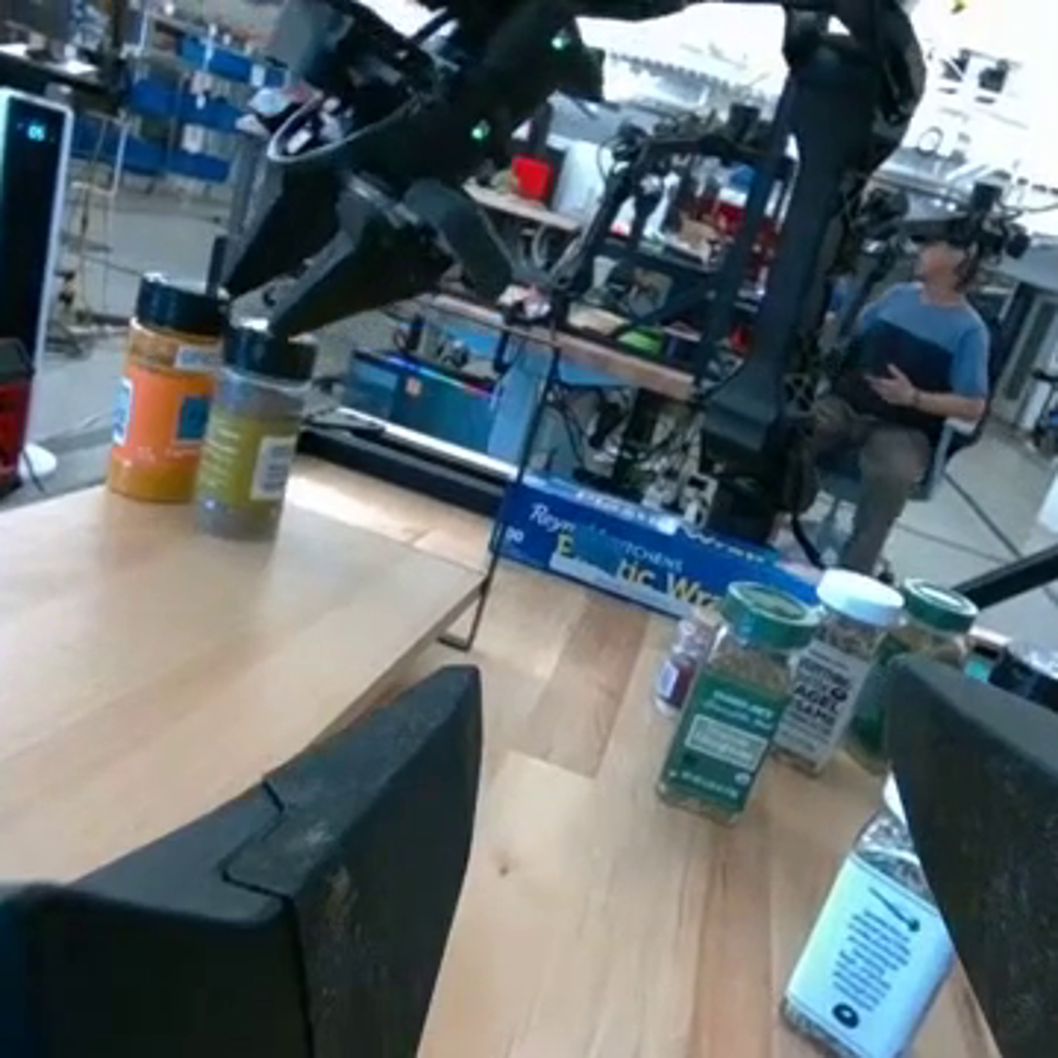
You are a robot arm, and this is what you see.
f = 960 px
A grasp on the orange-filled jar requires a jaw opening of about 43 millimetres.
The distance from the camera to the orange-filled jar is 472 millimetres.
